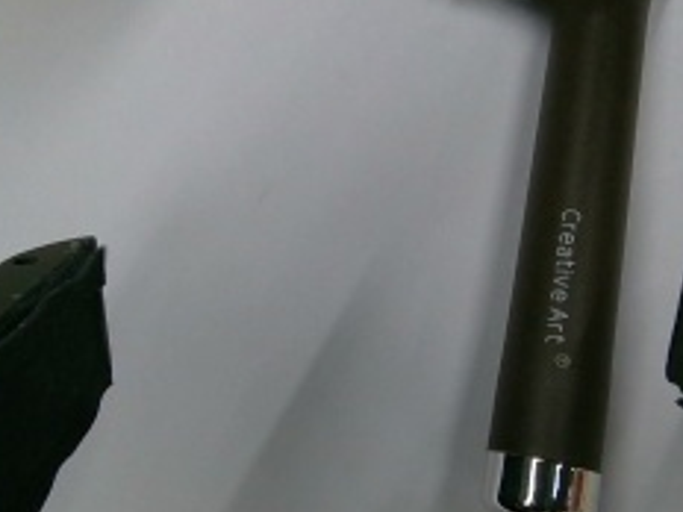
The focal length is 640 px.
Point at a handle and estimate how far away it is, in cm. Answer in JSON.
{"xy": [549, 407], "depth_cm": 10.8}
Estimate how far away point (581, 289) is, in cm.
11.2
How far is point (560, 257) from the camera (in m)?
0.11
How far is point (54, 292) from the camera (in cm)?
8.0
